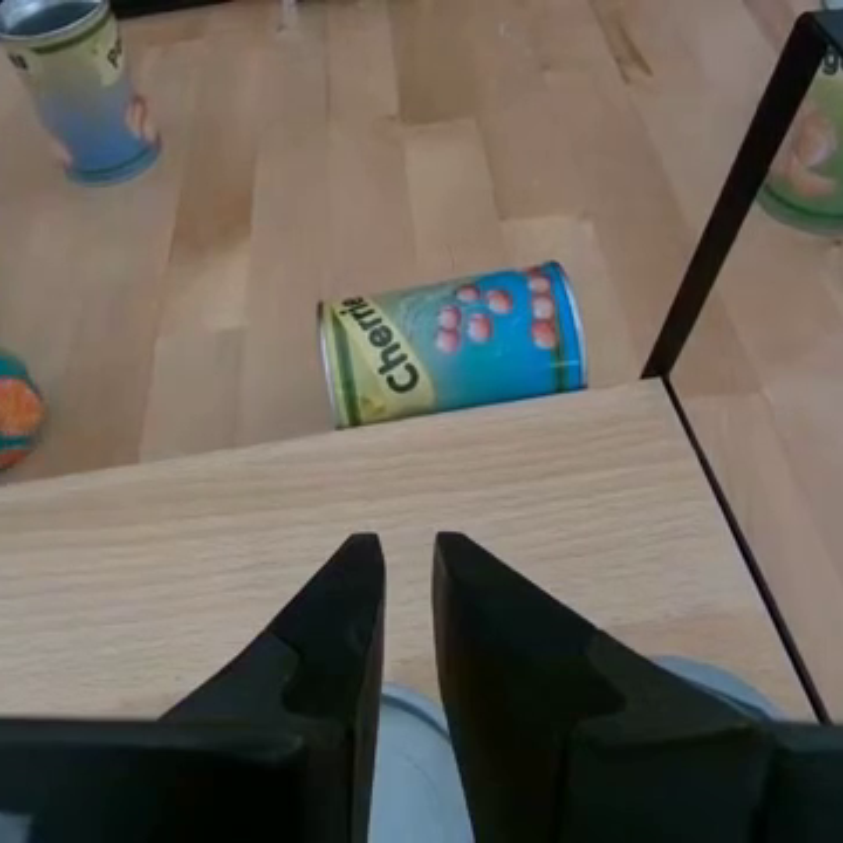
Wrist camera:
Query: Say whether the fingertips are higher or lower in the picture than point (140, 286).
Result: Lower.
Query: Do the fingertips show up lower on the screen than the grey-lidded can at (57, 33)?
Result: Yes.
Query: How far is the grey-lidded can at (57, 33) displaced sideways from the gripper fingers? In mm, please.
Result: Left 162 mm.
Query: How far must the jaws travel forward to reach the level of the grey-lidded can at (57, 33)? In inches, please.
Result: 14.4 in.
